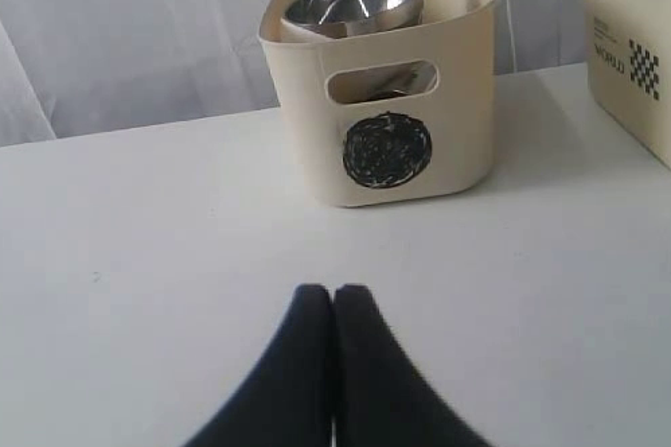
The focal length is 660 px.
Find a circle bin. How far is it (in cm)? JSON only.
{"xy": [413, 146], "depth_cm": 48.5}
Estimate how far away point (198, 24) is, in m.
0.78
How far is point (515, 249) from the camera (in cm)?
44.2
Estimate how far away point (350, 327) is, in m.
0.10
